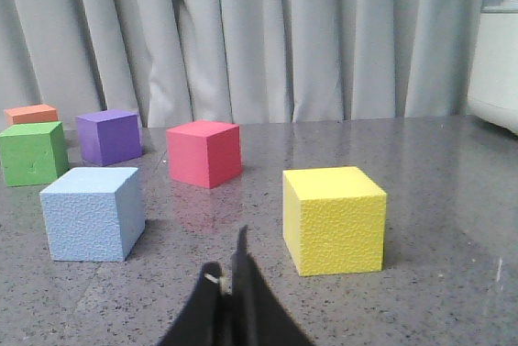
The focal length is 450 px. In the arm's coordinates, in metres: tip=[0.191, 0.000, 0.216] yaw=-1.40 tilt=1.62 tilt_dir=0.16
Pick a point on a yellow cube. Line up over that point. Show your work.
Yellow cube: pixel (334, 218)
Where the gripper would land: below the image
Offset right in the image ≈ 0.066 m
Offset up in the image ≈ 0.184 m
Image right, in the arm's axes = (cos(yaw), sin(yaw)) = (cos(-1.40), sin(-1.40)) = (0.170, -0.985)
Image up, in the arm's axes = (-sin(yaw), cos(yaw)) = (0.985, 0.170)
Move = offset right × image right + offset up × image up = 0.066 × (0.170, -0.985) + 0.184 × (0.985, 0.170) = (0.192, -0.034) m
New position = tip + move = (0.191, 0.000) + (0.192, -0.034) = (0.383, -0.034) m
Distance to move = √(0.192² + (-0.034)²) = 0.195 m
Already lined up (within 0.02 m)? 0.195 ≥ 0.02, so no
